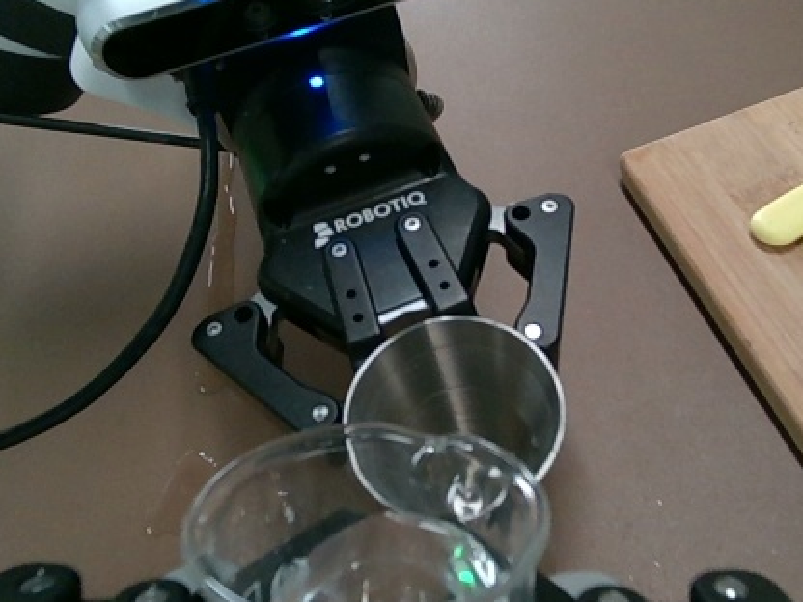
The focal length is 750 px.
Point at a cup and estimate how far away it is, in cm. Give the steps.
Pixel: (460, 398)
Edge pixels: (369, 357), (564, 414)
Size in pixels = sqrt((564 - 369)**2 + (414 - 357)**2) = 203 px
Real size ~ 4.9 cm
Distance = focal length * real size / size in pixels = 750 * 4.9 / 203 = 18.1 cm
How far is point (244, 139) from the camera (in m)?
0.253
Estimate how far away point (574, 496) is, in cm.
29.9
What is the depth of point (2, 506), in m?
0.351
